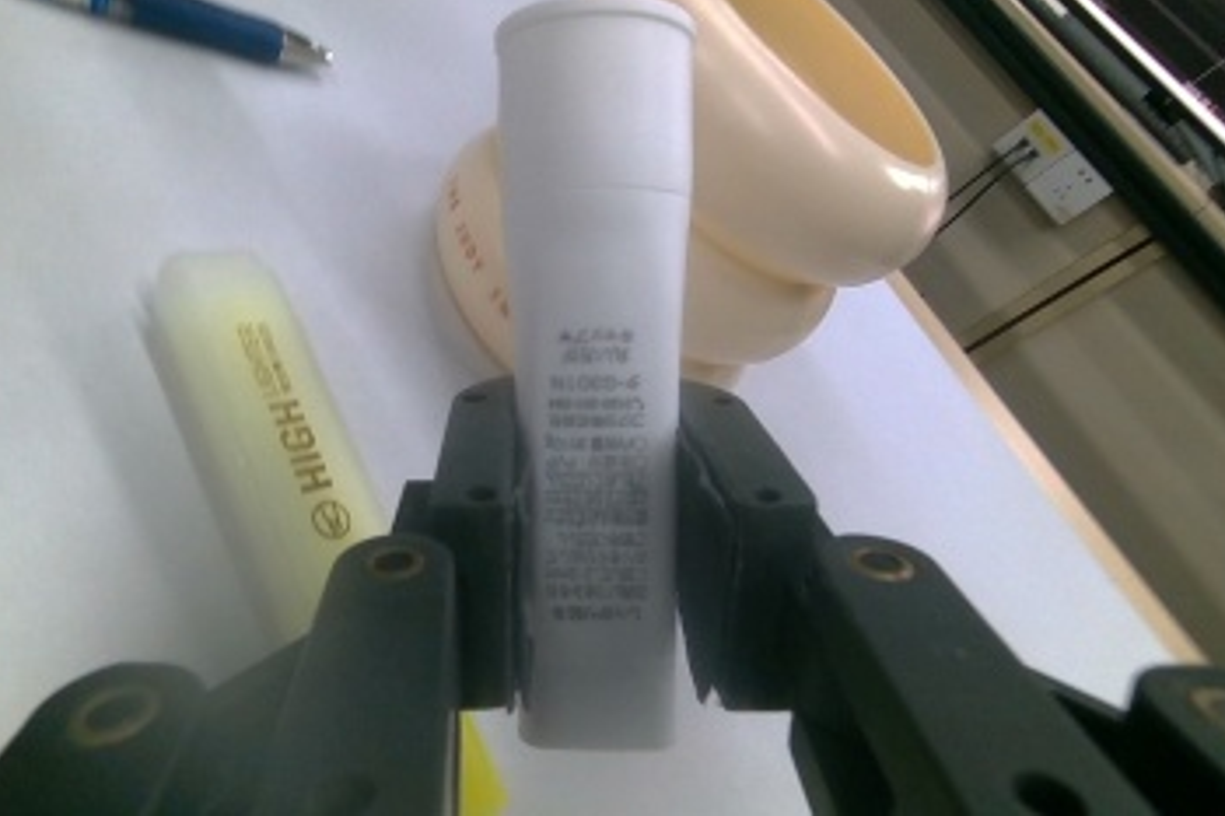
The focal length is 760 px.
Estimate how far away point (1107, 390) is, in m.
1.26
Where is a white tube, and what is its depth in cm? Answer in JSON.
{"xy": [593, 50], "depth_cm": 8.4}
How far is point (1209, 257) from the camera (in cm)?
88.0
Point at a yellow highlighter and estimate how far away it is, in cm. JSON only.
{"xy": [295, 502], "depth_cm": 13.5}
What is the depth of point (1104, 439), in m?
1.27
